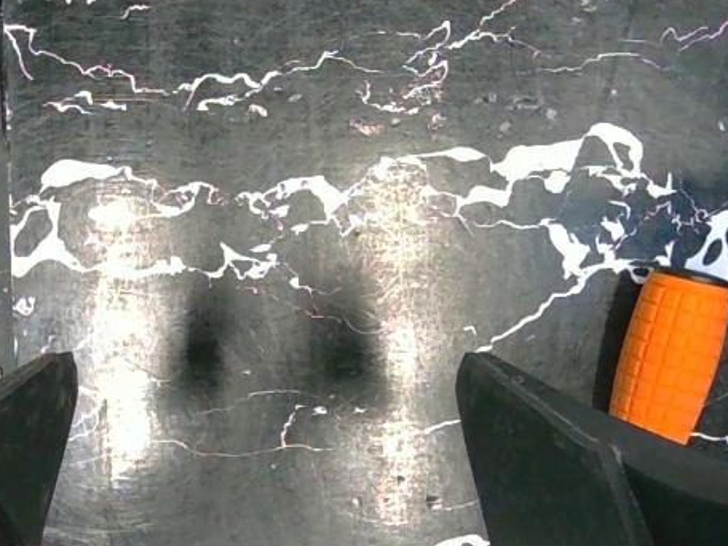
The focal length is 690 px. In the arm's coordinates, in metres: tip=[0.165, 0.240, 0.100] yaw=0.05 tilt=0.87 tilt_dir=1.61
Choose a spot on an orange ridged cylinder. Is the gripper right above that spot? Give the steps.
Orange ridged cylinder: pixel (674, 337)
Going straight down, the gripper lands at: (261, 332)
Error right in the image ~ 0.126 m
Error up in the image ~ -0.001 m
Image right, in the arm's axes = (cos(yaw), sin(yaw)) = (cos(0.05), sin(0.05)) = (0.999, 0.050)
Image up, in the arm's axes = (-sin(yaw), cos(yaw)) = (-0.050, 0.999)
Move = error right * image right + error up * image up = 0.126 * (0.999, 0.050) + (-0.001) * (-0.050, 0.999) = (0.126, 0.005) m
Goal = tip + move = (0.165, 0.240) + (0.126, 0.005) = (0.291, 0.245) m
Length of the move = sqrt(0.126**2 + 0.005**2) = 0.126 m
Lined up (within 0.02 m)? 0.126 >= 0.02, so no
